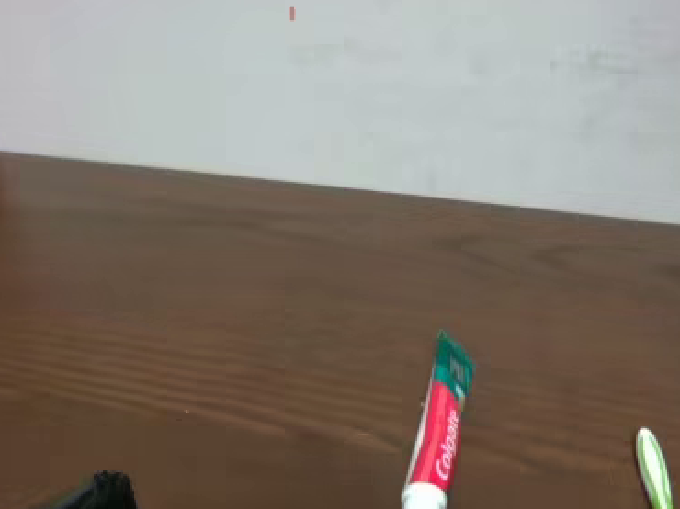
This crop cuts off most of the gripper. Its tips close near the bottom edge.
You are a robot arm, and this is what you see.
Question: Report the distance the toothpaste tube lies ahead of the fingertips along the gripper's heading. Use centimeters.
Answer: 16.8

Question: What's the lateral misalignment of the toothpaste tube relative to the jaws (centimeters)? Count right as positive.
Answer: +1.5

